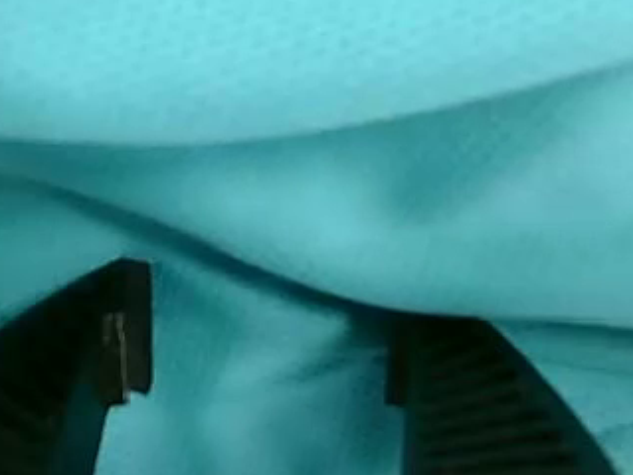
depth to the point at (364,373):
13.8 cm
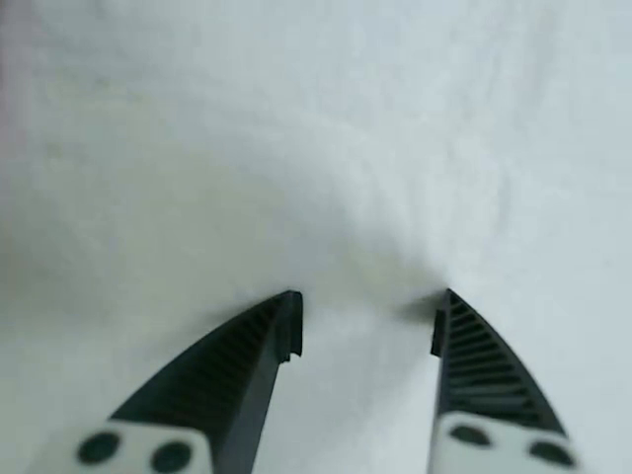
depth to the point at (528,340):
13.2 cm
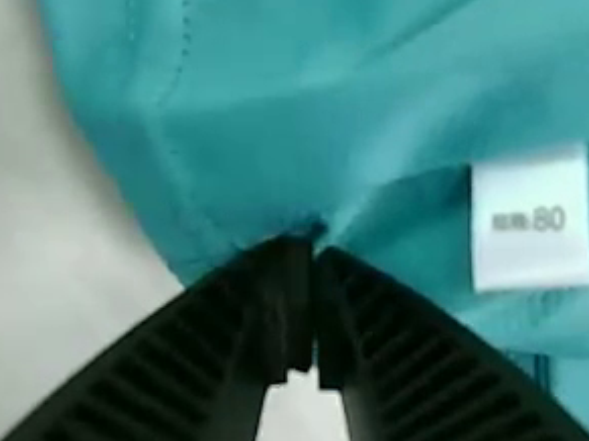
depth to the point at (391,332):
11.2 cm
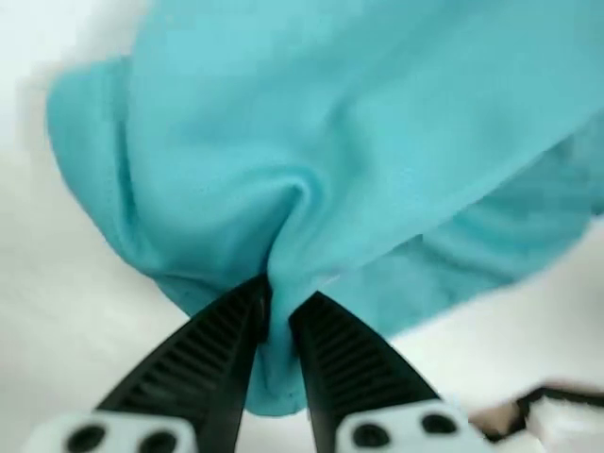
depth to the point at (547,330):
22.0 cm
